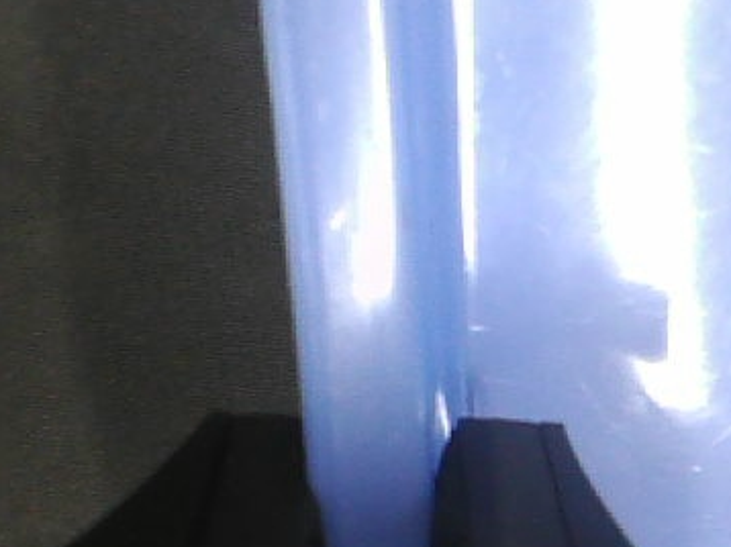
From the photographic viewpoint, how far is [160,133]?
261 millimetres

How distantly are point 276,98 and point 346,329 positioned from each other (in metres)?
0.03

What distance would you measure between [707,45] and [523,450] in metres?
0.07

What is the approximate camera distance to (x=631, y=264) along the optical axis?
0.516 feet

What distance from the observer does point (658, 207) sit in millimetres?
154

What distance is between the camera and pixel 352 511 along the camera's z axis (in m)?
0.10

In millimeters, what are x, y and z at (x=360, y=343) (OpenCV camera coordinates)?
(-1, 7, 103)

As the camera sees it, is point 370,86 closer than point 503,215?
Yes

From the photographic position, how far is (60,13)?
26.6 centimetres

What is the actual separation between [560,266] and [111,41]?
0.15 metres

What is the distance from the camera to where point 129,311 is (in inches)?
10.65

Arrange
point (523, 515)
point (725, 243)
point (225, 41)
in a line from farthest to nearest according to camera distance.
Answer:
point (225, 41) > point (725, 243) > point (523, 515)

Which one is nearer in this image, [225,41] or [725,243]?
[725,243]

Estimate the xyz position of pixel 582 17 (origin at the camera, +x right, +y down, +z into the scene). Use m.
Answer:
(0.032, -0.038, 0.149)

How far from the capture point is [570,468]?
0.331 ft

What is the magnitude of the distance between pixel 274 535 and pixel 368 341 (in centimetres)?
2.3

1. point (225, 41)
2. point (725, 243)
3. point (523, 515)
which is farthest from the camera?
point (225, 41)

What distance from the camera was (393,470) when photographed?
103 millimetres

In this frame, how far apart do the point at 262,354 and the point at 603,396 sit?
4.20 inches

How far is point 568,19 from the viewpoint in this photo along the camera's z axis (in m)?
0.15

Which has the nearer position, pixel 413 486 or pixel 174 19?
pixel 413 486

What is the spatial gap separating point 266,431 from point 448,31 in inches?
2.96

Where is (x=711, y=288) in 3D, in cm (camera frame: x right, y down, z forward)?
(5.4, 0.2, 15.7)
